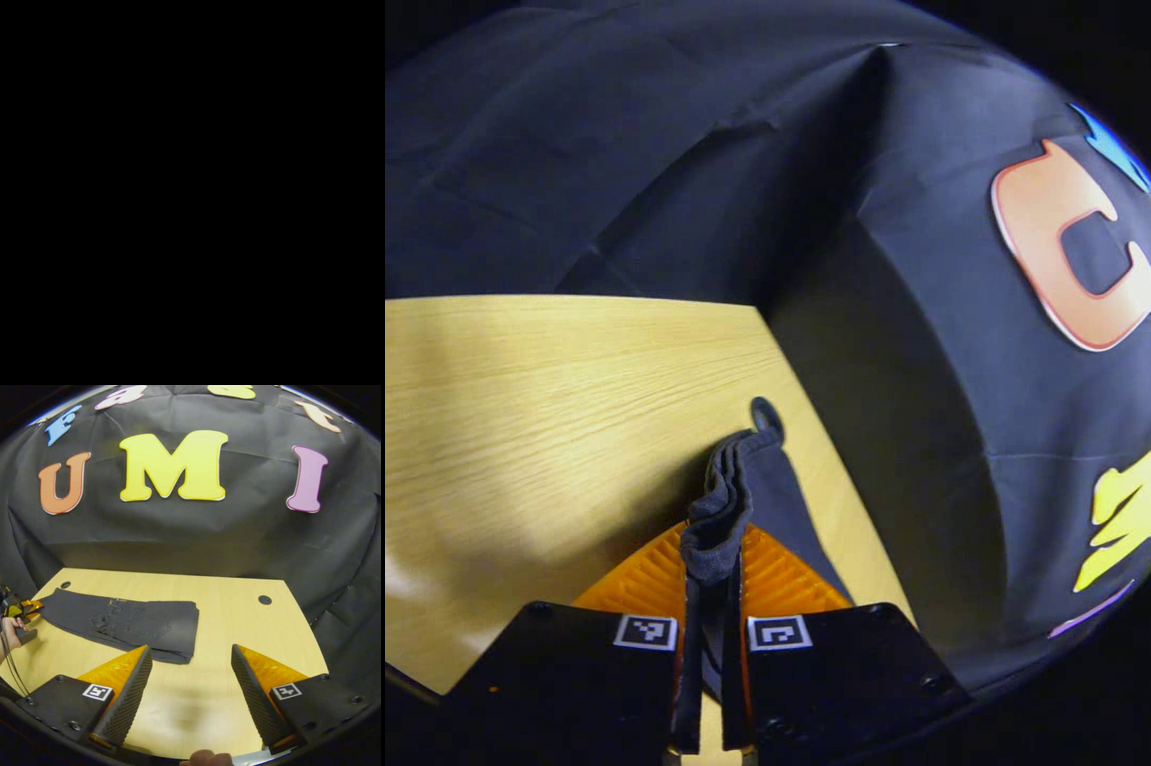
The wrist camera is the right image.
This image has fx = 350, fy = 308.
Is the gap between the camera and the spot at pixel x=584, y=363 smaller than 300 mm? Yes
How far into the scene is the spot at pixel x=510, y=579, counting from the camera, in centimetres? 7.4 cm
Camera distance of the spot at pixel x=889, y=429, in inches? 15.2 in
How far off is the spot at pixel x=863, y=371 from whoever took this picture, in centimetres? 38.6 cm
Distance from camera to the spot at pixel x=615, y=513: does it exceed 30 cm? No
